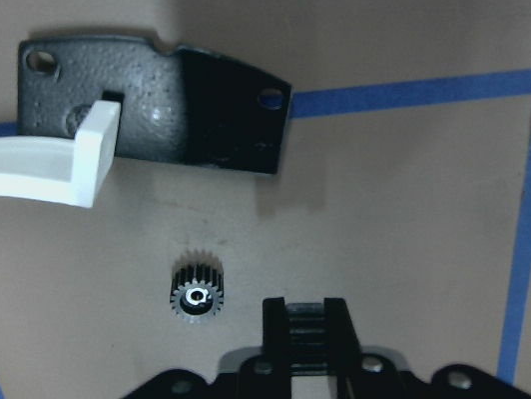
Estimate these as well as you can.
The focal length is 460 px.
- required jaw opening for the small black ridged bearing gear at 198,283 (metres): 0.02
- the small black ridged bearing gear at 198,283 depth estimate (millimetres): 188
